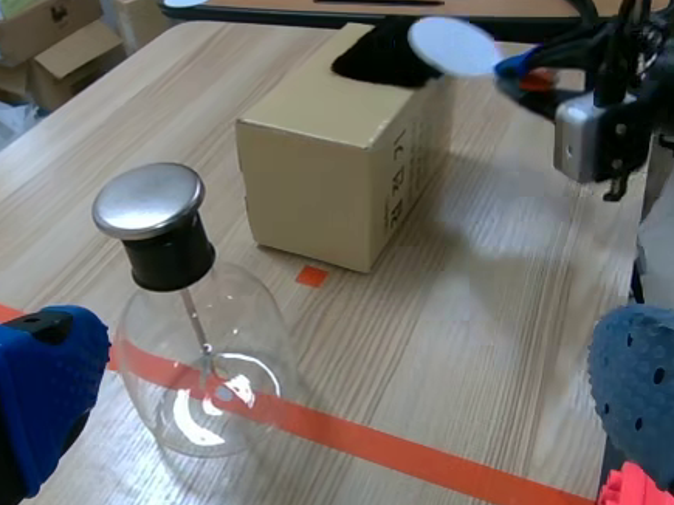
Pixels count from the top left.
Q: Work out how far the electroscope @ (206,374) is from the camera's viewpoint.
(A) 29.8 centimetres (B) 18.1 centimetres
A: (A) 29.8 centimetres
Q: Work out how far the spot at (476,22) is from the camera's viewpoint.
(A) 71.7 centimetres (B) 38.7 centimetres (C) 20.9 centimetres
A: (A) 71.7 centimetres
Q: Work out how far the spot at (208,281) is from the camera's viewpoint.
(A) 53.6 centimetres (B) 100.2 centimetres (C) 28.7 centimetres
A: (C) 28.7 centimetres
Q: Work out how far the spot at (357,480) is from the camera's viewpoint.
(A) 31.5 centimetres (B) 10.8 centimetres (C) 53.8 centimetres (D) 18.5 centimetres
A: (A) 31.5 centimetres
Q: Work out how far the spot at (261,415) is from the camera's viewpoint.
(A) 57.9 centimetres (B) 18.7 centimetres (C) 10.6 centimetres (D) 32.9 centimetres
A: (D) 32.9 centimetres
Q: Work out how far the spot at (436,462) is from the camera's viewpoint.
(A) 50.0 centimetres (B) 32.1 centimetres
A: (B) 32.1 centimetres
